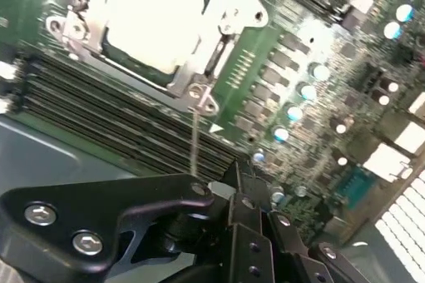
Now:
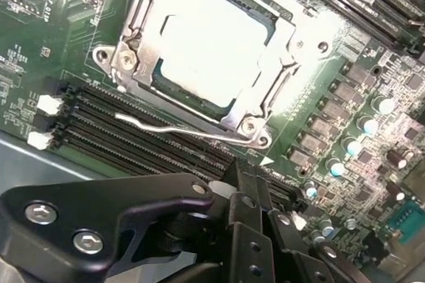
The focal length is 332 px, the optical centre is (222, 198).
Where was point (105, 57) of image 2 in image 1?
[58, 26]
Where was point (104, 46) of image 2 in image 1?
[56, 16]
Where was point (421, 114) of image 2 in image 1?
[358, 82]
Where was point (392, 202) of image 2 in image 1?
[339, 169]
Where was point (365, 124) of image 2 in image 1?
[302, 90]
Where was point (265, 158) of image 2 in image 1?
[214, 125]
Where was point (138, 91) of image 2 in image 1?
[91, 60]
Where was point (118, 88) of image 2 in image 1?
[71, 57]
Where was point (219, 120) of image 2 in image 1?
[166, 87]
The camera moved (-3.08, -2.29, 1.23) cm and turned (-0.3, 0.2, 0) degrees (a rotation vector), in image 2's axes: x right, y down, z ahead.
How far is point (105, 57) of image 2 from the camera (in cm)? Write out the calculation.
In image 1: (58, 26)
Lens distortion: small
Corrected for the turn = (58, 26) rotated by (0.3, -0.2, 0) degrees = (56, 23)
Parallax in x = 56 - 105 = -49 px
Pixels from centre = 56 - 222 = -166 px
Depth = (focal length * move right - pixels from centre * move ahead) / parallax = (332 * (-3.08) - (-166) * 1.23) / (-49) = (-1022.56 - (-204.18)) / (-49) = -818.38 / (-49) = 16.7 cm
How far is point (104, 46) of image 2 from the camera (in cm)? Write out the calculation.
In image 1: (56, 16)
Lens distortion: small
Corrected for the turn = (56, 16) rotated by (0.3, -0.2, 0) degrees = (54, 13)
Parallax in x = 54 - 104 = -50 px
Pixels from centre = 54 - 222 = -168 px
Depth = (focal length * move right - pixels from centre * move ahead) / parallax = (332 * (-3.08) - (-168) * 1.23) / (-50) = (-1022.56 - (-206.64)) / (-50) = -815.92 / (-50) = 16.3 cm
